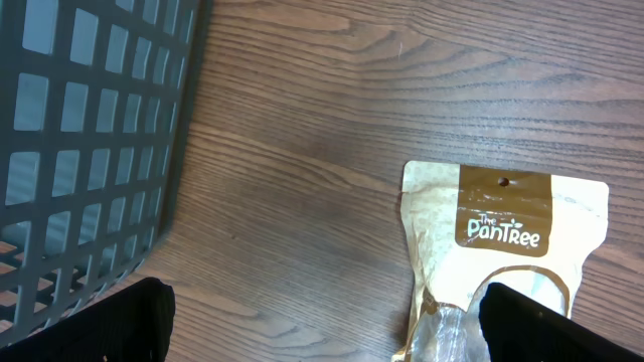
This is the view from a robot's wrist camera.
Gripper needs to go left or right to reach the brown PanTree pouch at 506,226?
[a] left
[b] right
b
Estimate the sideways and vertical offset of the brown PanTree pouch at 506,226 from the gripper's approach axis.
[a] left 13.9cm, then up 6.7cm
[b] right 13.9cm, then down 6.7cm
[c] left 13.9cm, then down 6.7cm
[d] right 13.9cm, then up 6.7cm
b
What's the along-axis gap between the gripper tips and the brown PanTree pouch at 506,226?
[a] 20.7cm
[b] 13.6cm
b
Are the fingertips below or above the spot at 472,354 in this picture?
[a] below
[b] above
b
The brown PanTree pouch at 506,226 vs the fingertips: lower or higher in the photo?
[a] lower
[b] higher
b
